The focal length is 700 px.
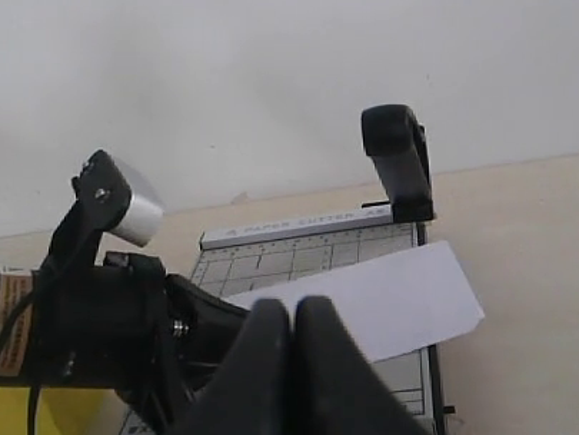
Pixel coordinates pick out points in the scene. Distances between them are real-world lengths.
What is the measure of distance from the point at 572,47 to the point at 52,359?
0.505 m

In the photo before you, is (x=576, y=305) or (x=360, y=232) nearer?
(x=576, y=305)

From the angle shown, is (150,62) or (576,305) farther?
(150,62)

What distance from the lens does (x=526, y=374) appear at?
430mm

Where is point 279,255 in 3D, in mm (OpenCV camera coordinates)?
(-8, 29, 556)

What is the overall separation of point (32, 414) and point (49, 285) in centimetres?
13.0

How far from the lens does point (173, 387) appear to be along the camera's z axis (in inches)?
12.65

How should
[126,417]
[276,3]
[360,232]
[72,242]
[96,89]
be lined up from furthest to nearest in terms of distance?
[96,89], [276,3], [360,232], [126,417], [72,242]

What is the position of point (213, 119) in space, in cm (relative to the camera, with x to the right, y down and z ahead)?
(-7.6, -9.8, 69.8)

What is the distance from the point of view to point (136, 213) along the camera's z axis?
0.320 meters

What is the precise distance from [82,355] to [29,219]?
1.622 ft

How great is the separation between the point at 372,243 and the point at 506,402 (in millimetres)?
161

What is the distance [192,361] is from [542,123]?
44.6 centimetres

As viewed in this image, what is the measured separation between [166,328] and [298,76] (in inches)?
14.83

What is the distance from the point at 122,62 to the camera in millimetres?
679

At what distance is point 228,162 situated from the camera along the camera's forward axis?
72.0 cm

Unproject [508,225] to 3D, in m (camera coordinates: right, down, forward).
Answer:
(0.180, 0.006, 0.583)

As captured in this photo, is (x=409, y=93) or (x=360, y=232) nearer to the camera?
(x=360, y=232)

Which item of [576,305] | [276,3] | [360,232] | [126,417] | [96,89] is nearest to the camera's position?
[126,417]

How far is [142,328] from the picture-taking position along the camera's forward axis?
1.126 ft

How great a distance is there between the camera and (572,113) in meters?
0.646

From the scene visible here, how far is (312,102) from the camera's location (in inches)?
26.54

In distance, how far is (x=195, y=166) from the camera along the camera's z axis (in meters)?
0.728
